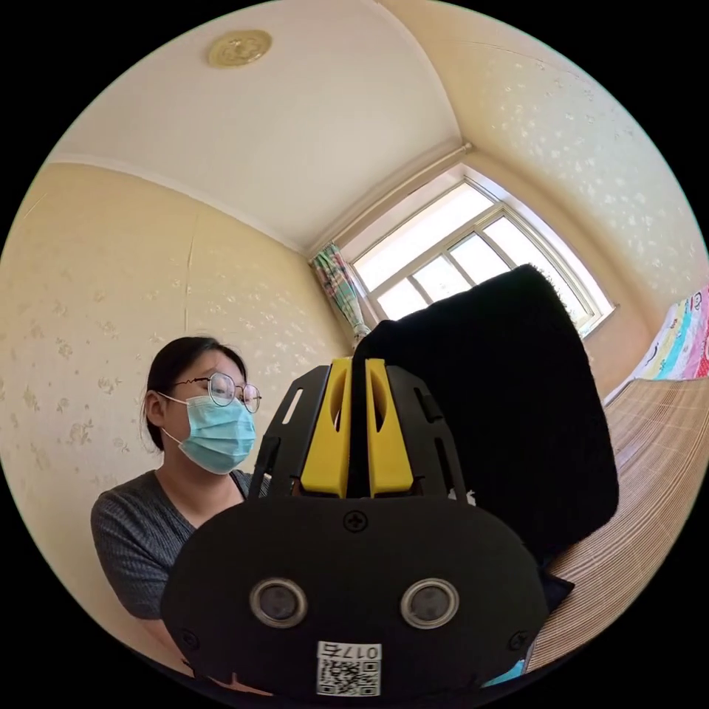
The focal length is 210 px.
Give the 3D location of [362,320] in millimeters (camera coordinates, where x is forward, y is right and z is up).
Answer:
(1506, 69, 294)

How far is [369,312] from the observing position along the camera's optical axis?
1575mm

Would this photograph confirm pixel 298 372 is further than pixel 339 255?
No

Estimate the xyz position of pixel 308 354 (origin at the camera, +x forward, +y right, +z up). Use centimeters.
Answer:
(115.4, -25.2, 3.9)

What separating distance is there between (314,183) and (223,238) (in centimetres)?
83.7

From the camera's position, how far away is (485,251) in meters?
1.240

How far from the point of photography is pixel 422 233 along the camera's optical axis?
1505mm

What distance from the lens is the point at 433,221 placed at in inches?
57.12

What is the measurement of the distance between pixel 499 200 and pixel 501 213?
0.115 m

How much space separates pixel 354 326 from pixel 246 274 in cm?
81.9

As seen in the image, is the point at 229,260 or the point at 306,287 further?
the point at 306,287

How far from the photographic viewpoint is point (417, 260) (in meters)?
1.507

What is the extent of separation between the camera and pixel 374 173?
1.309m

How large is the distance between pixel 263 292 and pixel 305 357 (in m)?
0.460

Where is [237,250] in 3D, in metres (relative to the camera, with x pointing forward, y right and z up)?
(1.063, -0.714, 0.680)

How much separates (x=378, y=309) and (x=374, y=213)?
0.831 m

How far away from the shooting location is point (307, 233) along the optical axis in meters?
1.664

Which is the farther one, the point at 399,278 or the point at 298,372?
the point at 399,278

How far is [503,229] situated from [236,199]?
6.618ft

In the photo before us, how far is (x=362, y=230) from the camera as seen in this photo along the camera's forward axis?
156.9 centimetres

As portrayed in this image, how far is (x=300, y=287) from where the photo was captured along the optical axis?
1456 mm
